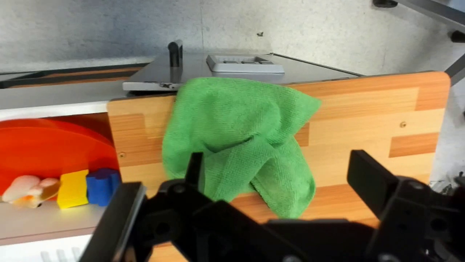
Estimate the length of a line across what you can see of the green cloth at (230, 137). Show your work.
Actual size ~ 15.7 cm
Endpoints: (169, 122), (304, 157)
Apparent size = sqrt((304 - 169)**2 + (157 - 122)**2) = 139 px
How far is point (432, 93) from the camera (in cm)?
32.5
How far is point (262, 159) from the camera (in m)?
0.26
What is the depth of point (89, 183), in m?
0.38
